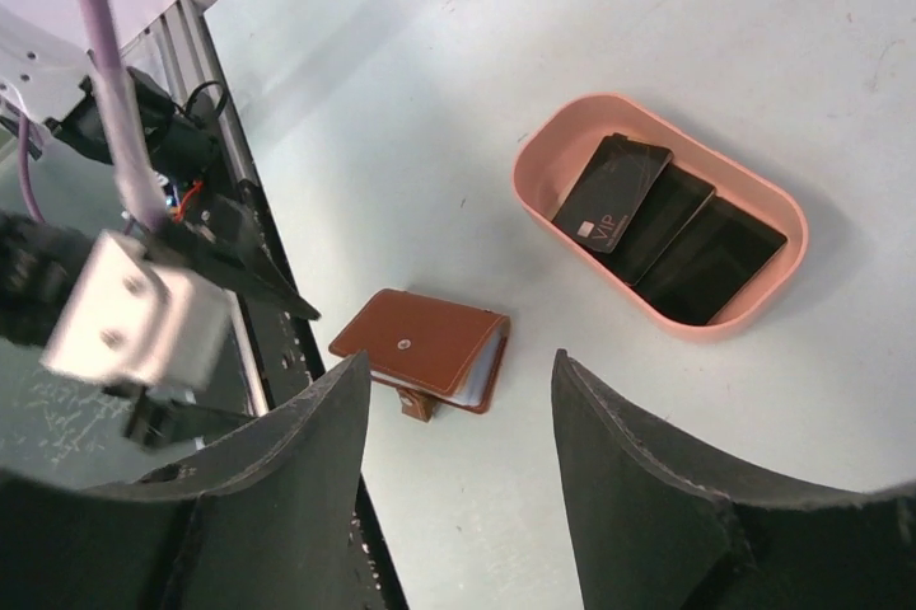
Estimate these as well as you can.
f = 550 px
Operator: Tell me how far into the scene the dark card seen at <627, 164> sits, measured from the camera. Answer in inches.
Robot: around 15.2 inches
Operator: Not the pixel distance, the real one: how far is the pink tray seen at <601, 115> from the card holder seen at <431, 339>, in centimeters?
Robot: around 20.1 centimeters
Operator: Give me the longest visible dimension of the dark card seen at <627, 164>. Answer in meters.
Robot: around 0.084 meters
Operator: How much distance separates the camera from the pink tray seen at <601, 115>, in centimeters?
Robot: around 39.2 centimeters
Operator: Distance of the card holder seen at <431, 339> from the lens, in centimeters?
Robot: around 37.5 centimeters
